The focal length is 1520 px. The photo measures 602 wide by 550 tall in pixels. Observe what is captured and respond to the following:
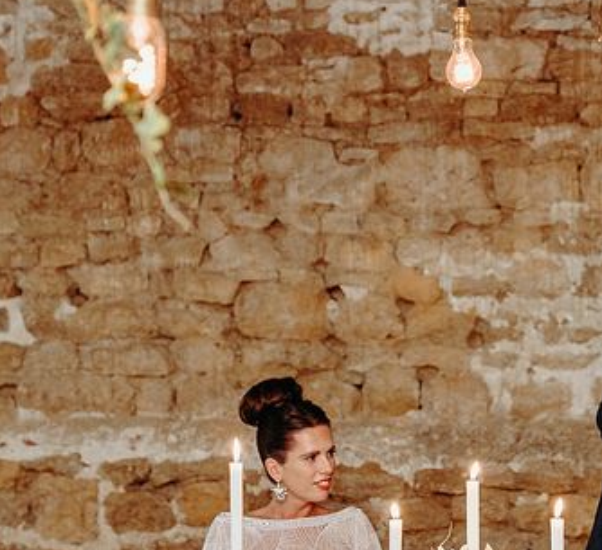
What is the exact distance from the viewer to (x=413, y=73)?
210 inches

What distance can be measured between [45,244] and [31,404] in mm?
584

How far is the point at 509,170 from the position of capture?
5291 millimetres

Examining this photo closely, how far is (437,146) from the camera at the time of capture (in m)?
5.31

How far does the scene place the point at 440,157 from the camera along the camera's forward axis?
17.4ft

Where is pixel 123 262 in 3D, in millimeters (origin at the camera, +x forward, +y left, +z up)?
(5454, 635, 45)

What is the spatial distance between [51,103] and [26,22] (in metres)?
0.31

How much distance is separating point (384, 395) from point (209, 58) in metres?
1.35

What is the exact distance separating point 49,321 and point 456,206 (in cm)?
152

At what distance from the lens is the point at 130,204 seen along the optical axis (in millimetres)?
5436

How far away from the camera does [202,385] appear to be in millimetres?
5437

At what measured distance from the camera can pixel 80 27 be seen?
17.9ft

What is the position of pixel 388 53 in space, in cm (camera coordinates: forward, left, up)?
(534, -31, 78)

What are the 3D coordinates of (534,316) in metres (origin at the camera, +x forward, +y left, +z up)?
(5.29, -0.82, -0.15)

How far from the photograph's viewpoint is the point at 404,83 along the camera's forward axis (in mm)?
5332

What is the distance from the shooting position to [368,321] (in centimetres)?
537

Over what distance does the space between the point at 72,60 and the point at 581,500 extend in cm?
239

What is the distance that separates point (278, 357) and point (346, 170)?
2.33ft
